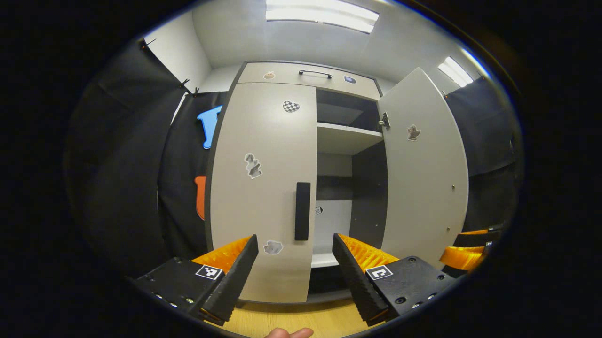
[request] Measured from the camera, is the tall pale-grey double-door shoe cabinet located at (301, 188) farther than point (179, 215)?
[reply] No
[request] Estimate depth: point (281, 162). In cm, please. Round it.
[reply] I'd estimate 32 cm.
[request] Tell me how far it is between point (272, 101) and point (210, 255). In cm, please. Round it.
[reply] roughly 38 cm
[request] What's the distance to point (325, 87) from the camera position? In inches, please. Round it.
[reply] The camera is 16 in from point (325, 87).
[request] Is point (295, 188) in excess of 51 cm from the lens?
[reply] No
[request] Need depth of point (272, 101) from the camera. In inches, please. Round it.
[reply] 14 in, roughly.
